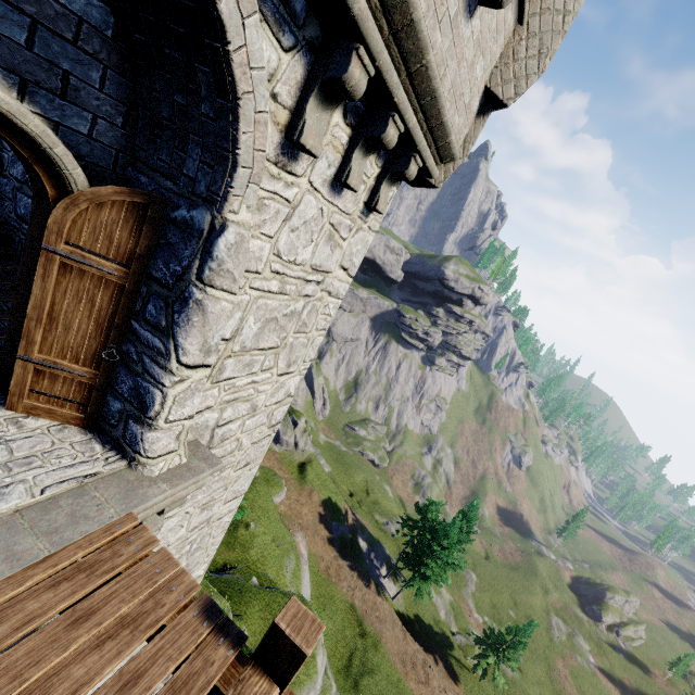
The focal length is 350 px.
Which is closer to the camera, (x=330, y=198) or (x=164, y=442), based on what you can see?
(x=164, y=442)

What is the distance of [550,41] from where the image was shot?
15.8 feet

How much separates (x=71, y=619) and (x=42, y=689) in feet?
1.24

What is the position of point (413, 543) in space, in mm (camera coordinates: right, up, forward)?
(7167, -21381, 37906)

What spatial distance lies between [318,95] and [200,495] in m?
5.62

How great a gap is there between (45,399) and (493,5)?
19.9ft

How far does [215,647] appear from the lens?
2.64 meters

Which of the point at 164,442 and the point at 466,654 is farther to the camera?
the point at 466,654

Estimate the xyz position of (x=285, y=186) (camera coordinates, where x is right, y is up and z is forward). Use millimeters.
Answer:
(-610, 1576, 3396)

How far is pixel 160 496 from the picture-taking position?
11.6ft

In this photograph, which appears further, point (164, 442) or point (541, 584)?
point (541, 584)

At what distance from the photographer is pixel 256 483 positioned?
27719 mm

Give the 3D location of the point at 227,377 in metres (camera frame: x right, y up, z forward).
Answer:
(-1.51, -0.38, 4.37)

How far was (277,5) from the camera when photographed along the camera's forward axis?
2.40 m

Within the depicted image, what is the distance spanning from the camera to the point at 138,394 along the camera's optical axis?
3500 millimetres

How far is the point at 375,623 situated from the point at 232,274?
42.9 m

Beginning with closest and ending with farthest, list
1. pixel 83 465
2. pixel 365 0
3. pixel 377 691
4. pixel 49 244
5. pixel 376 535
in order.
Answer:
1. pixel 365 0
2. pixel 49 244
3. pixel 83 465
4. pixel 377 691
5. pixel 376 535

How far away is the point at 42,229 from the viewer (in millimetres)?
3172

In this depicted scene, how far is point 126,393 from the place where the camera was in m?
3.57

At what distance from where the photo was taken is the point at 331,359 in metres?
77.8

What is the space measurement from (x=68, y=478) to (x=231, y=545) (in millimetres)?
24213

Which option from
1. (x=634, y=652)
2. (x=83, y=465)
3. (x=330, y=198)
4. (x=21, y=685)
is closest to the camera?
(x=21, y=685)

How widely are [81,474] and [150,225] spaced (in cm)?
244
